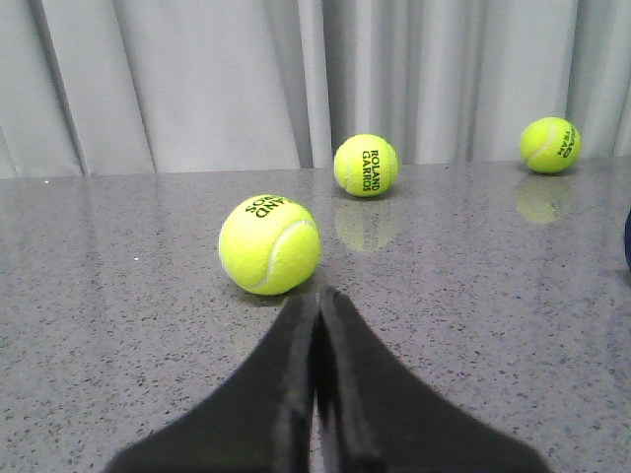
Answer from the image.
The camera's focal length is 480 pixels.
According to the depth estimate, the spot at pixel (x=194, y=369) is 27 centimeters from the camera.
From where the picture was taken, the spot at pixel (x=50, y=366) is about 28 centimeters away.
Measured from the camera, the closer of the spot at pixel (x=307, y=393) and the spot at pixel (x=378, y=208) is the spot at pixel (x=307, y=393).
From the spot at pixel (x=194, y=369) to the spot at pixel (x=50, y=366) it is 8 centimeters.
